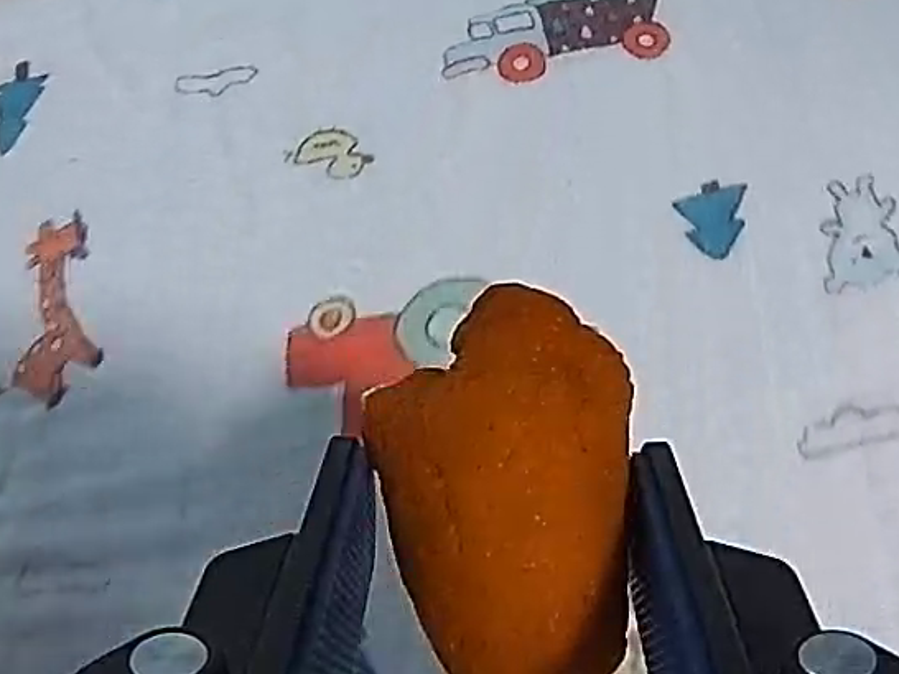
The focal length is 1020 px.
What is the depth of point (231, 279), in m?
0.217
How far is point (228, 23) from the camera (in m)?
0.265
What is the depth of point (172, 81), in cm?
25.6
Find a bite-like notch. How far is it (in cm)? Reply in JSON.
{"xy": [507, 513], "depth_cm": 10.4}
